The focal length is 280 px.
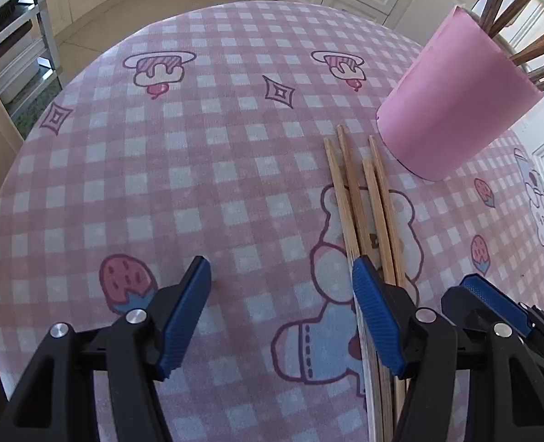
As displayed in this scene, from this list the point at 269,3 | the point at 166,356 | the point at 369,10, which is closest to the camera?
the point at 166,356

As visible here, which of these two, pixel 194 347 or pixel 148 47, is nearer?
pixel 194 347

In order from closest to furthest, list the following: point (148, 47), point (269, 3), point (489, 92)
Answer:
1. point (489, 92)
2. point (148, 47)
3. point (269, 3)

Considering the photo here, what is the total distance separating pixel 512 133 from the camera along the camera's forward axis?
0.270 m

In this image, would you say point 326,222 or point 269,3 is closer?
point 326,222

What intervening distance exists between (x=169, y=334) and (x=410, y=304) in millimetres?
78

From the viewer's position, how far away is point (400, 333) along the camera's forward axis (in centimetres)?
7.5

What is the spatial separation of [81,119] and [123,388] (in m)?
0.153

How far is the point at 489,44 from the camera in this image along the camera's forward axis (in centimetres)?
8.8

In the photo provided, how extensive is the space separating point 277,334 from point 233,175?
8.3 cm

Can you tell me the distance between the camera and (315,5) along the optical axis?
0.252 metres

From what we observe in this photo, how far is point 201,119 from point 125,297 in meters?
0.107

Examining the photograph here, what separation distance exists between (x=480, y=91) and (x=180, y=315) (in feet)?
0.572

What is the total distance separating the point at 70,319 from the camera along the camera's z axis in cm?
9.9

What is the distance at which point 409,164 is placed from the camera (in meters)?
0.179

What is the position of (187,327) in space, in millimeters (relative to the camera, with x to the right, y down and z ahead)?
(-29, 37, 90)

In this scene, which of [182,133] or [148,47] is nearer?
[182,133]

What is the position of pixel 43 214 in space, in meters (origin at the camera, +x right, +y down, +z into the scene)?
(-0.118, 0.001, 0.111)

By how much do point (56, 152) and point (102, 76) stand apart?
0.066 m

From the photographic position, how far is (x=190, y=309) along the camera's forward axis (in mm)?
95

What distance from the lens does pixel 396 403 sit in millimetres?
115

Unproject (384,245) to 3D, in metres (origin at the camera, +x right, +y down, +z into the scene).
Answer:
(0.062, 0.014, 0.147)

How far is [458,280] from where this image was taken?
0.157m
